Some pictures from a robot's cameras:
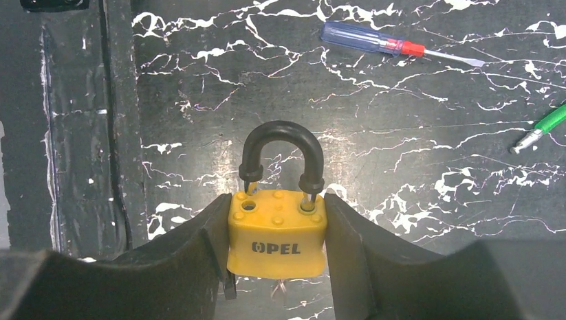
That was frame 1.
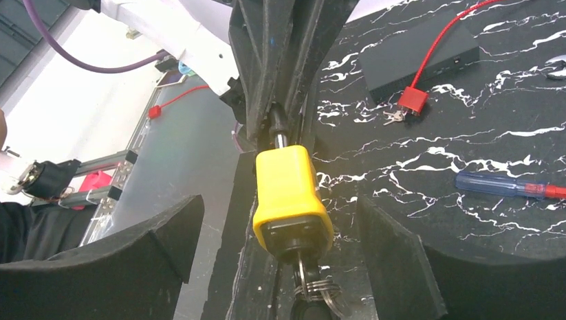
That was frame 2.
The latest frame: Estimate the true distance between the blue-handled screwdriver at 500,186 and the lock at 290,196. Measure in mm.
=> Looks like 312 mm.
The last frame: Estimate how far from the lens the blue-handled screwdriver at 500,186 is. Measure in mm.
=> 320 mm or so.
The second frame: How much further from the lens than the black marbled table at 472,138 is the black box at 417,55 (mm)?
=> The black box at 417,55 is 82 mm farther back.
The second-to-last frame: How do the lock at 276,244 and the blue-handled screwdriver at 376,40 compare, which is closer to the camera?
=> The lock is closer.
